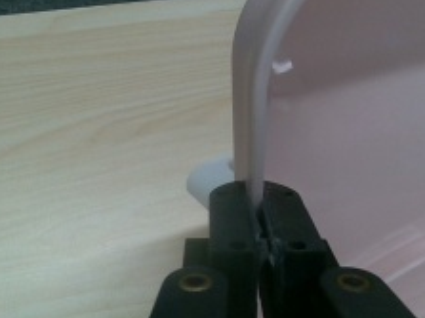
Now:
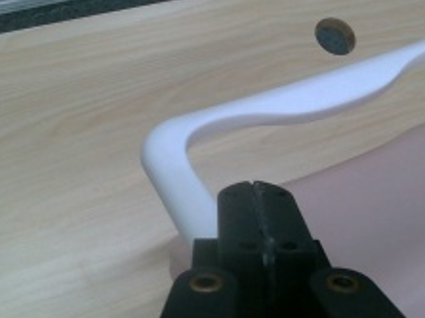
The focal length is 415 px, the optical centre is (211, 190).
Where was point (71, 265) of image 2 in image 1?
[98, 303]
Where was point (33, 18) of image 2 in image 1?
out of view
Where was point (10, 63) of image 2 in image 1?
[54, 48]
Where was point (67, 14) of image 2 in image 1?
out of view
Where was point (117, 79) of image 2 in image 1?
[176, 80]
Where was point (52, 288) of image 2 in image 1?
out of view
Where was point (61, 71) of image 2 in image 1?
[113, 64]
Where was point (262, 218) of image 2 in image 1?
on the gripper
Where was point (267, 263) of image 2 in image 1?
on the gripper
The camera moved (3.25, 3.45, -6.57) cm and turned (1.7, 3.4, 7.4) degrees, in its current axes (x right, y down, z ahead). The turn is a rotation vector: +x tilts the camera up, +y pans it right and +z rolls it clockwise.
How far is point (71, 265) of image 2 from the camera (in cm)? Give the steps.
Match in image 1: (98, 303)
Lens distortion: small
Corrected for the turn = (98, 303) rotated by (-1.7, -3.4, -7.4) degrees = (87, 334)
Shift in y = 334 - 265 = 69 px
Pixels from centre = 334 - 190 = 144 px
Depth = (focal length · move down - pixels from centre · move ahead) / shift = (415 · 3.45 - 144 · (-6.57)) / 69 = (1431.75 - (-946.08)) / 69 = 2377.83 / 69 = 34.5 cm
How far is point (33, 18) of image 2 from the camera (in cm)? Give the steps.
Match in image 1: out of view, so can't triangulate
Depth by eye ≈ 112.8 cm
